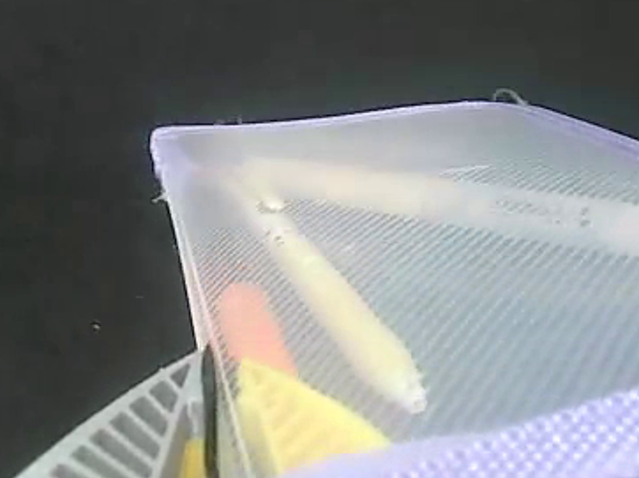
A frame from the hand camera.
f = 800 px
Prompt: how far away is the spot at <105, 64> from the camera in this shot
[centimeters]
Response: 24.9 centimeters

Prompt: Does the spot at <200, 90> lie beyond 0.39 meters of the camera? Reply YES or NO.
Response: NO

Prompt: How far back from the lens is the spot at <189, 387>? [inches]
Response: 5.0 inches

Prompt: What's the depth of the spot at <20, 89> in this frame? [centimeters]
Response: 24.5 centimeters

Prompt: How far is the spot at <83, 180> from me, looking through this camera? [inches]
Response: 9.9 inches

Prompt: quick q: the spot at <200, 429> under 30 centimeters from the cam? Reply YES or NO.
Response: YES

